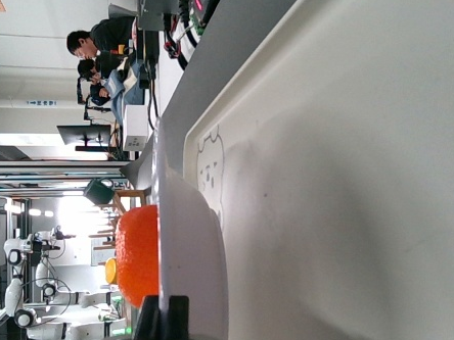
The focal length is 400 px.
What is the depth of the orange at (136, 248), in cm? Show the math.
True size ≈ 5.6 cm
Edges: (136, 207), (136, 307)
Apparent size = 307 - 207 = 100 px
Depth = focal length · true size / apparent size = 400 · 5.6 / 100 = 22.4 cm
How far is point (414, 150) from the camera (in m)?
0.119
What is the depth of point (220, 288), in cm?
17.3
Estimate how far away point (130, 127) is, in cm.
113.8
